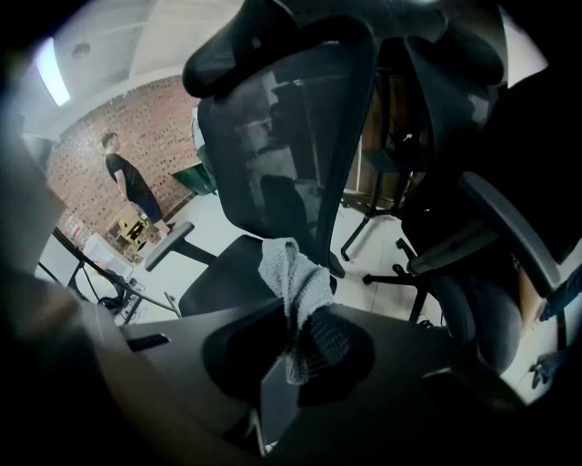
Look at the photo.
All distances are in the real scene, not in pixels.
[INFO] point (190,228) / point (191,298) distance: 26.8 centimetres
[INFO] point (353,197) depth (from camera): 114.1 centimetres
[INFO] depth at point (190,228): 44.3 centimetres
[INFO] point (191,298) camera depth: 43.2 centimetres
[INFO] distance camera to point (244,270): 48.5 centimetres
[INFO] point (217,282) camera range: 46.6 centimetres
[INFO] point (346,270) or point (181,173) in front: point (346,270)
